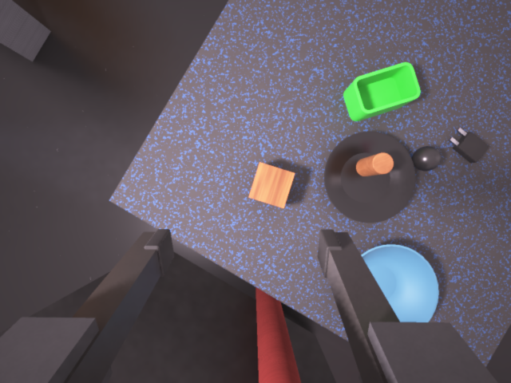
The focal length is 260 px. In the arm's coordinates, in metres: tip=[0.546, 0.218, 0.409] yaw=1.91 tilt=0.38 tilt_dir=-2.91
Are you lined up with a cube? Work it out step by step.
Cube: pixel (271, 185)
Where the gripper would land: (250, 207)
Offset right in the image ≈ 0.034 m
Offset up in the image ≈ 0.038 m
Image right, in the arm's axes = (cos(yaw), sin(yaw)) = (cos(1.91), sin(1.91)) = (-0.333, 0.943)
Image up, in the arm's axes = (-sin(yaw), cos(yaw)) = (-0.943, -0.333)
Move = offset right · image right + offset up · image up = 0.034 · (-0.333, 0.943) + 0.038 · (-0.943, -0.333) = (-0.047, 0.019) m
Goal = tip + move = (0.546, 0.218) + (-0.047, 0.019) = (0.499, 0.237) m
Distance to move = √((-0.047)² + 0.019²) = 0.051 m
Lined up (within 0.02 m)? 0.051 ≥ 0.02, so no
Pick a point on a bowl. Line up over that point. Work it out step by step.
Bowl: pixel (404, 281)
Where the gripper would land: (250, 207)
Offset right in the image ≈ 0.274 m
Offset up in the image ≈ -0.132 m
Image right, in the arm's axes = (cos(yaw), sin(yaw)) = (cos(1.91), sin(1.91)) = (-0.333, 0.943)
Image up, in the arm's axes = (-sin(yaw), cos(yaw)) = (-0.943, -0.333)
Move = offset right · image right + offset up · image up = 0.274 · (-0.333, 0.943) + (-0.132) · (-0.943, -0.333) = (0.033, 0.302) m
Goal = tip + move = (0.546, 0.218) + (0.033, 0.302) = (0.579, 0.520) m
Distance to move = √(0.033² + 0.302²) = 0.304 m
Lined up before the move (within 0.02 m)? 0.304 ≥ 0.02, so no
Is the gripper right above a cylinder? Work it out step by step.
Cylinder: pixel (375, 164)
Where the gripper would land: (250, 207)
Offset right in the image ≈ 0.194 m
Offset up in the image ≈ 0.068 m
Image right, in the arm's axes = (cos(yaw), sin(yaw)) = (cos(1.91), sin(1.91)) = (-0.333, 0.943)
Image up, in the arm's axes = (-sin(yaw), cos(yaw)) = (-0.943, -0.333)
Move = offset right · image right + offset up · image up = 0.194 · (-0.333, 0.943) + 0.068 · (-0.943, -0.333) = (-0.129, 0.160) m
Goal = tip + move = (0.546, 0.218) + (-0.129, 0.160) = (0.417, 0.378) m
Distance to move = √((-0.129)² + 0.160²) = 0.206 m
Lined up (within 0.02 m)? 0.206 ≥ 0.02, so no
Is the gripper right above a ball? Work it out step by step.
Ball: pixel (426, 158)
Where the gripper would land: (250, 207)
Offset right in the image ≈ 0.293 m
Offset up in the image ≈ 0.082 m
Image right, in the arm's axes = (cos(yaw), sin(yaw)) = (cos(1.91), sin(1.91)) = (-0.333, 0.943)
Image up, in the arm's axes = (-sin(yaw), cos(yaw)) = (-0.943, -0.333)
Move = offset right · image right + offset up · image up = 0.293 · (-0.333, 0.943) + 0.082 · (-0.943, -0.333) = (-0.175, 0.249) m
Goal = tip + move = (0.546, 0.218) + (-0.175, 0.249) = (0.371, 0.467) m
Distance to move = √((-0.175)² + 0.249²) = 0.304 m
Lined up (within 0.02 m)? 0.304 ≥ 0.02, so no
